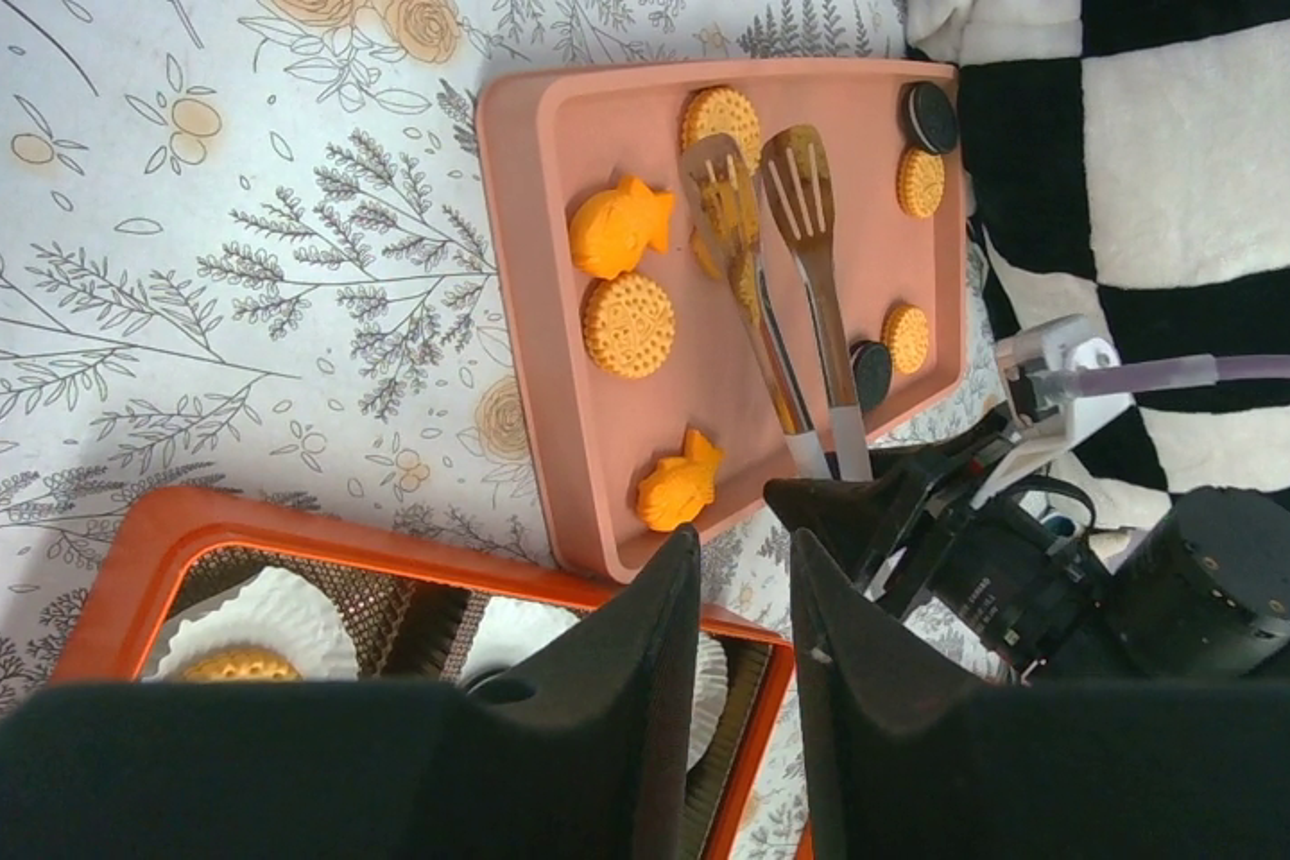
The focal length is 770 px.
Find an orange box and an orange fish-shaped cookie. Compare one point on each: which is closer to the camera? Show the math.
Orange box: pixel (197, 538), depth ≈ 22.1 cm
Orange fish-shaped cookie: pixel (619, 224), depth ≈ 32.9 cm
Compare the depths: 22.1 < 32.9
Answer: orange box
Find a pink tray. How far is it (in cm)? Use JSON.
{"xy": [577, 124], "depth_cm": 32.6}
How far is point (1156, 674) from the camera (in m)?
0.277
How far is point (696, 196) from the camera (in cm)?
36.7
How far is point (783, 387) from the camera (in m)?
0.402
